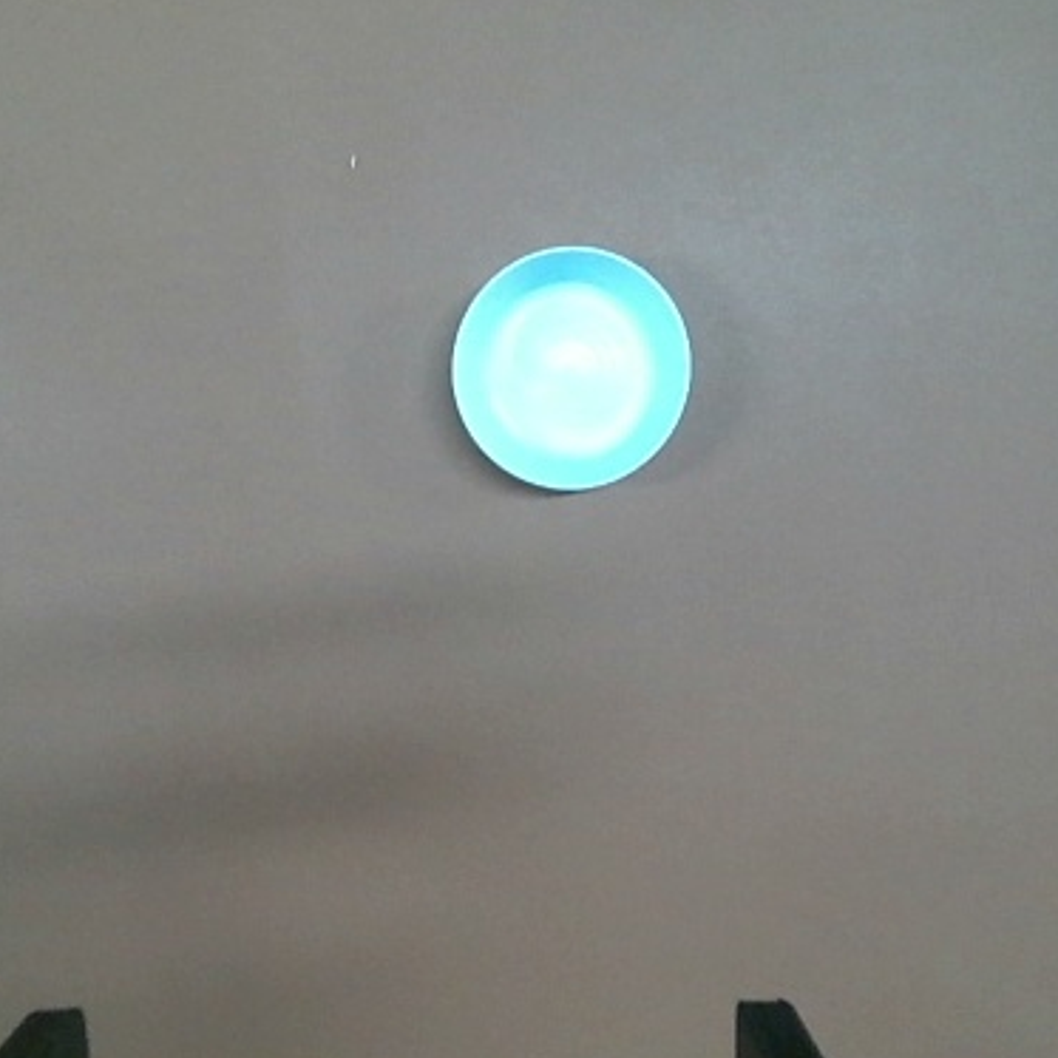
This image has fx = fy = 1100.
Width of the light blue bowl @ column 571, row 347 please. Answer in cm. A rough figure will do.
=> Probably around 12 cm.
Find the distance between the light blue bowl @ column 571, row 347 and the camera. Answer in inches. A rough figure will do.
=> Somewhere near 23 in.
